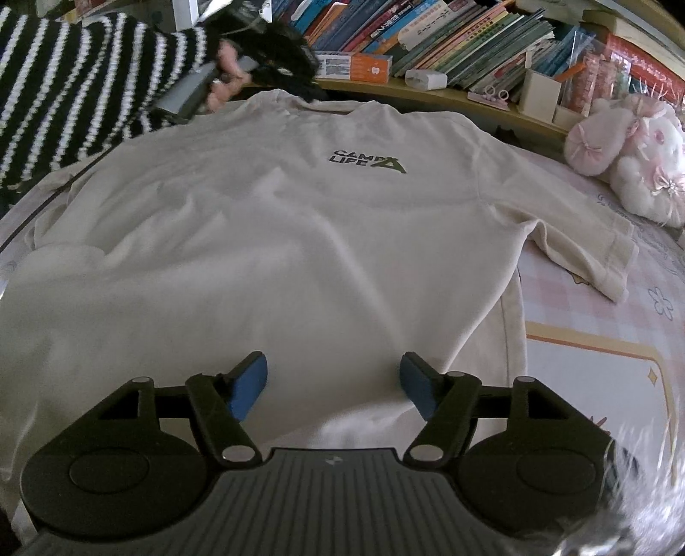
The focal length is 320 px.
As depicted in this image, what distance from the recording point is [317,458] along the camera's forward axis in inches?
2.15

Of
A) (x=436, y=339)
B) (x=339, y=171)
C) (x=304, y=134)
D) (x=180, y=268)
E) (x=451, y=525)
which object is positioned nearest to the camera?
(x=451, y=525)

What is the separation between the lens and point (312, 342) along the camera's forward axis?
0.172 metres

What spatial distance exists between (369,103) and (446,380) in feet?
1.405

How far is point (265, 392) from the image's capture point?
0.502ft

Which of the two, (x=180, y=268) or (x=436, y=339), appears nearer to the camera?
(x=436, y=339)

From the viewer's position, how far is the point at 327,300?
0.623ft

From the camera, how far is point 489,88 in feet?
1.288

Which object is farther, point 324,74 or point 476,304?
point 324,74

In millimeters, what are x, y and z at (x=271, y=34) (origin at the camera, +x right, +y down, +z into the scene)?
(-60, -258, 250)

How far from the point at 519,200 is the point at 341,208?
6.94 inches

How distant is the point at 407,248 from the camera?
0.217m

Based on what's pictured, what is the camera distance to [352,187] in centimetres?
27.1

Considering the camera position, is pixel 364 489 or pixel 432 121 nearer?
pixel 364 489

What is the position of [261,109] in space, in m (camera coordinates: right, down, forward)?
(-0.099, -0.256, 0.408)

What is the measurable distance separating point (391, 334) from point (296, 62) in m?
0.301

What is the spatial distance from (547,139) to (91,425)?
1.950ft

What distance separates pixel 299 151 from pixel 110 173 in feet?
0.800

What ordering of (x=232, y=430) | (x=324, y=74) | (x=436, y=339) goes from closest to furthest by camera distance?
(x=232, y=430), (x=436, y=339), (x=324, y=74)

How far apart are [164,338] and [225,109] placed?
40.8 centimetres

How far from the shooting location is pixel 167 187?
28.3 centimetres

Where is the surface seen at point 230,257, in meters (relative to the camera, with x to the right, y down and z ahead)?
(-0.069, -0.019, 0.215)

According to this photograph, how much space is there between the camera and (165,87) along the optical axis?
0.712ft
